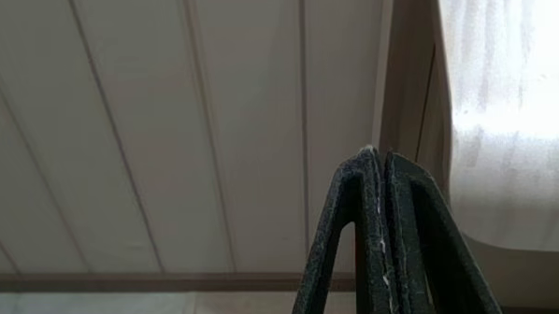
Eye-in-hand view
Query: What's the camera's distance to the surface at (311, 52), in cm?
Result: 69.4 cm.
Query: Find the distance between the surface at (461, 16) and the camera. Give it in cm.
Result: 31.7 cm.
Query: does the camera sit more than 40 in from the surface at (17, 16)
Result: No.
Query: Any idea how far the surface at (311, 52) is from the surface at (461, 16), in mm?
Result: 384 mm.
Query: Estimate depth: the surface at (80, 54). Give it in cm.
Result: 73.1 cm.
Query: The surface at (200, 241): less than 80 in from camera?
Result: Yes.
